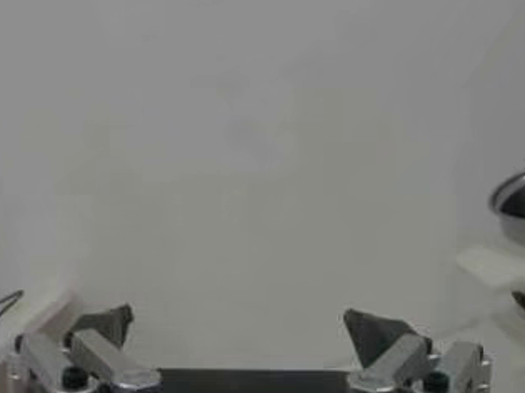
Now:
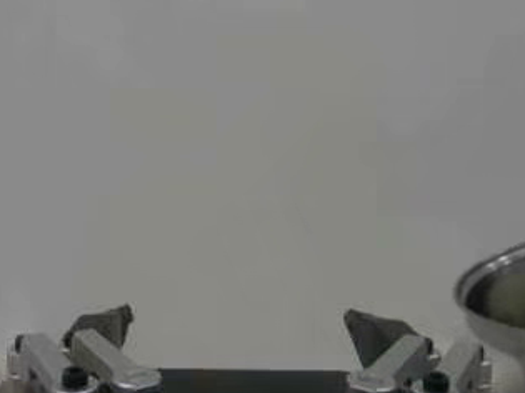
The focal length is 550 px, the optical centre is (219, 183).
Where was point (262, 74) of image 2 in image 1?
[281, 7]
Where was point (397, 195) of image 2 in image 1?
[423, 123]
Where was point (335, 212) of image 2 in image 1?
[361, 144]
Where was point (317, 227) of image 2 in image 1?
[343, 160]
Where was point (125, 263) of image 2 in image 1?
[154, 207]
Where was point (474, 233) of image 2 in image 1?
[503, 158]
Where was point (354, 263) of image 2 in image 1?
[382, 194]
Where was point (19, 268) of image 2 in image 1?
[51, 218]
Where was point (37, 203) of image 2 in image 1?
[64, 153]
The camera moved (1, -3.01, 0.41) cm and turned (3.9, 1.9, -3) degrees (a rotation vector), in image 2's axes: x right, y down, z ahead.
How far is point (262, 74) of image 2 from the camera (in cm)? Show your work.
Same point in image 1: (281, 7)
Lens distortion: small
Corrected for the turn = (281, 7) rotated by (-3.9, -1.9, 3) degrees = (270, 51)
Shift in y = 51 - 74 = -23 px
Pixels from centre = 51 - 183 = -132 px
Depth = (focal length × move down - pixels from centre × move ahead) / shift = (550 × (-3.01) - (-132) × 0.41) / (-23) = (-1655.5 - (-54.12)) / (-23) = -1601.38 / (-23) = 69.6 cm
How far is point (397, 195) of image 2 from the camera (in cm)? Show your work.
Same point in image 1: (423, 123)
Lens distortion: small
Corrected for the turn = (423, 123) rotated by (-3.9, -1.9, 3) degrees = (403, 171)
Shift in y = 171 - 195 = -24 px
Pixels from centre = 171 - 183 = -12 px
Depth = (focal length × move down - pixels from centre × move ahead) / shift = (550 × (-3.01) - (-12) × 0.41) / (-24) = (-1655.5 - (-4.92)) / (-24) = -1650.58 / (-24) = 68.8 cm
